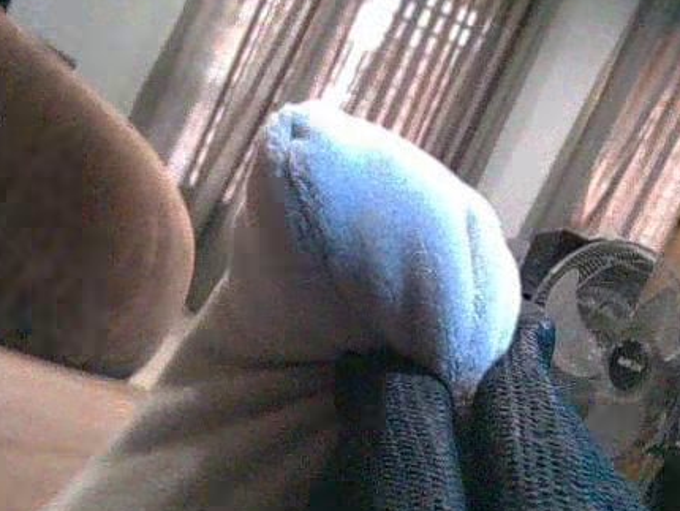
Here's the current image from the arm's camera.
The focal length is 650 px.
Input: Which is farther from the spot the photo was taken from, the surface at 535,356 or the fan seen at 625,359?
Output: the fan seen at 625,359
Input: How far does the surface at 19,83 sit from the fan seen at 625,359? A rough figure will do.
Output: 104 centimetres
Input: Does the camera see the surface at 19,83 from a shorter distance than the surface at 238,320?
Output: no
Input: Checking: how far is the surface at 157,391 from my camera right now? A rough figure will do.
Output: 12 centimetres
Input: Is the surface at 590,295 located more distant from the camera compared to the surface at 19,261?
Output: yes
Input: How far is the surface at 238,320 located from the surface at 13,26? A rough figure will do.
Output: 70 centimetres
